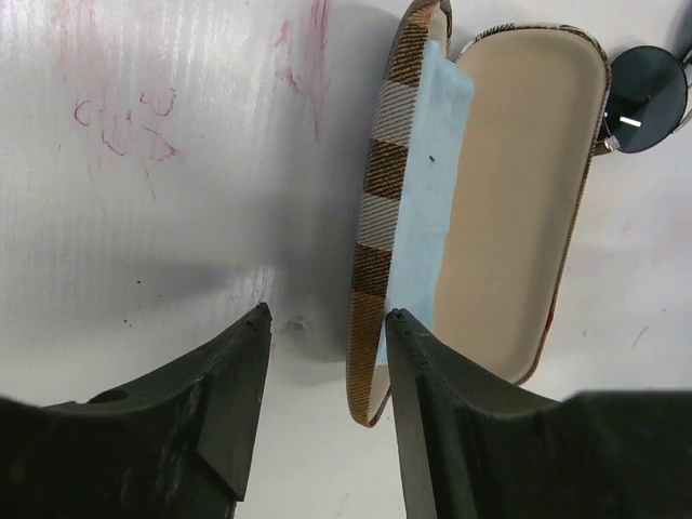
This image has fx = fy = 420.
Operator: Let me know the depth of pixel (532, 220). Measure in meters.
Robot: 0.180 meters
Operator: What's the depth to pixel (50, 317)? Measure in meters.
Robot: 0.136 meters
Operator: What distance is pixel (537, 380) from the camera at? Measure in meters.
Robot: 0.312 meters
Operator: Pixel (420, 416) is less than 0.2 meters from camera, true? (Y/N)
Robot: Y
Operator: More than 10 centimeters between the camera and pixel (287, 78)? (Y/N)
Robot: Y
